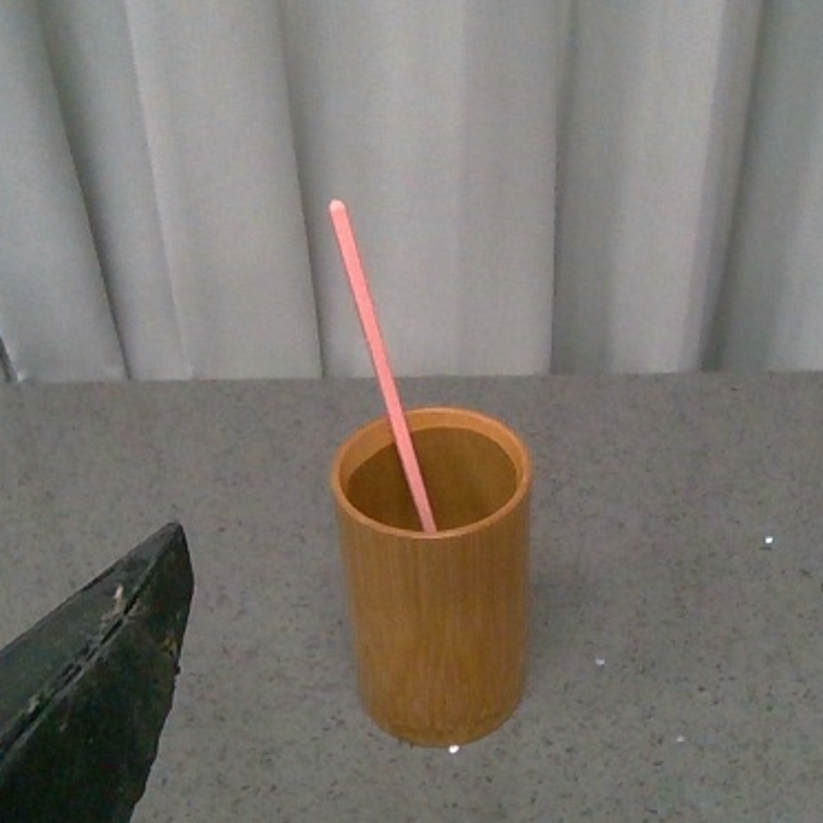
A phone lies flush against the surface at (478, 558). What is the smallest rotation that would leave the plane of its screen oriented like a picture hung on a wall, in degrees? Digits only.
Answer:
0
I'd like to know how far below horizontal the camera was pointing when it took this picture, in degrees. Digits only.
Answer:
35
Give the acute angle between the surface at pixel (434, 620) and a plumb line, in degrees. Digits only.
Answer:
1
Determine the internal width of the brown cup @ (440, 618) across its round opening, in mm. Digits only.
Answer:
75
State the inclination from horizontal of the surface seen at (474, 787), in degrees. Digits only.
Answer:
0
